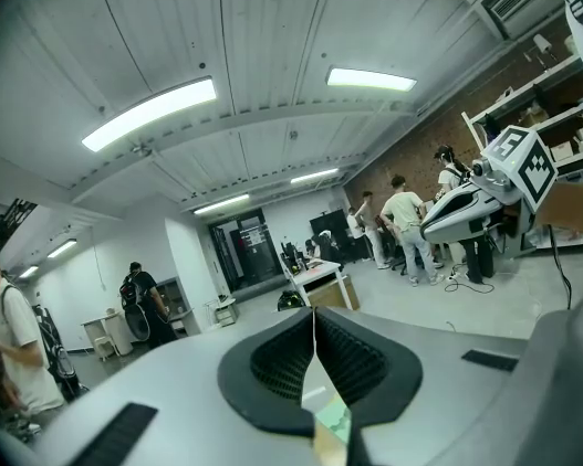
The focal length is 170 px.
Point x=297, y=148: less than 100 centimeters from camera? no
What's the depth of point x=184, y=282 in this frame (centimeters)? 266.4 centimeters from the camera.
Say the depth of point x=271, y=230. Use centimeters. 465.8 centimeters or so.
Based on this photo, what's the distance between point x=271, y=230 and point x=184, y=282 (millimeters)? Somewhere around 2575 millimeters.
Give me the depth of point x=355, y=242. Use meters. 4.539 meters.
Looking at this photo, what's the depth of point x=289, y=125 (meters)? I'd estimate 2.224 meters.
